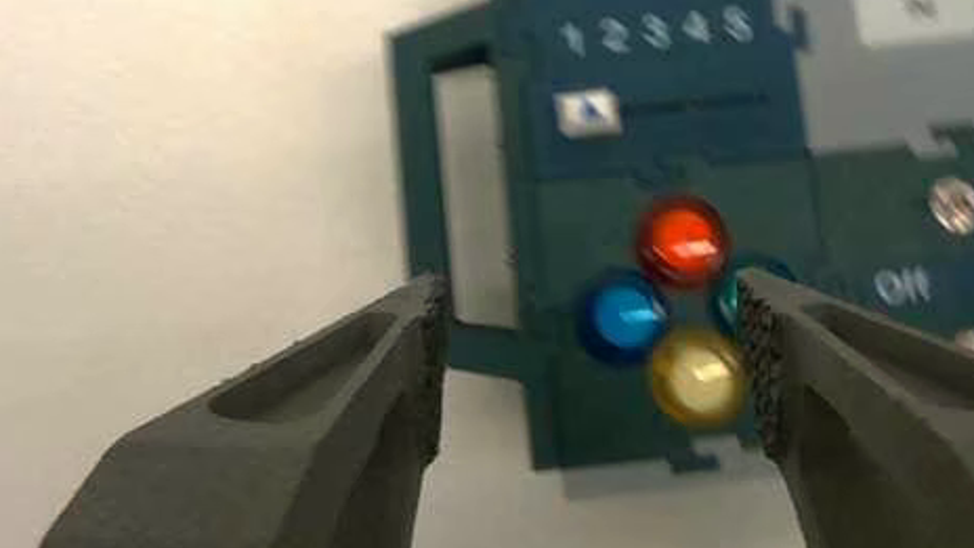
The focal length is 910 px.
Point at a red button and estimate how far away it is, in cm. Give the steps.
Position in the image: (681, 244)
Edges: (637, 242), (725, 242)
Apparent size = 725 - 637 = 88 px
Real size: about 3.0 cm
Distance = focal length * real size / apparent size = 910 * 3.0 / 88 = 31.0 cm
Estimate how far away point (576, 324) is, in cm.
31.6
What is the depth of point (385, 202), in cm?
41.0
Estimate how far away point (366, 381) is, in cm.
9.6
